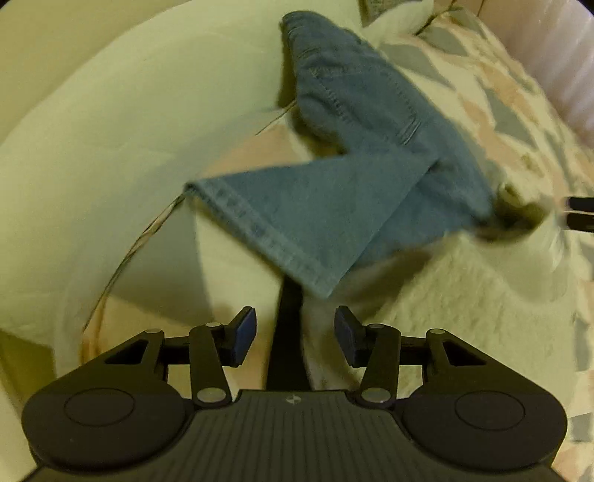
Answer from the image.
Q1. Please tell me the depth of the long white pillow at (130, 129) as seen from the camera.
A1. 22.7 cm

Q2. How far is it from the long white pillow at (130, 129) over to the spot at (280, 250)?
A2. 19.8 cm

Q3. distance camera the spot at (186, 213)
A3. 23.4 cm

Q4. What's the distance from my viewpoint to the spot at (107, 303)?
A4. 21.1 cm

